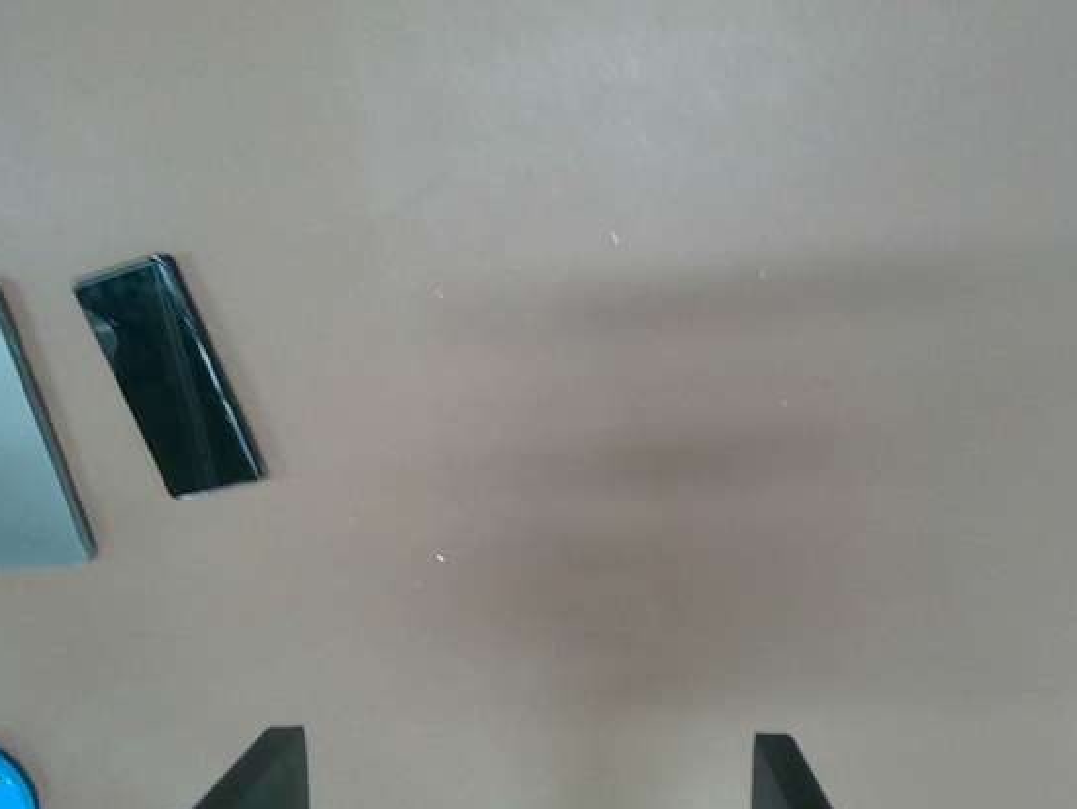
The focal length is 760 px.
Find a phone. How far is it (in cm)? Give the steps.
Position in the image: (169, 375)
Endpoints: (120, 266), (219, 488)
Size in pixels = sqrt((219 - 120)^2 + (488 - 266)^2) = 243 px
True size ≈ 15.8 cm
Distance = focal length * true size / size in pixels = 760 * 15.8 / 243 = 49.4 cm
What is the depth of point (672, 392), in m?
0.482
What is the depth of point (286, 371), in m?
0.506
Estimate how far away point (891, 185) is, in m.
0.425
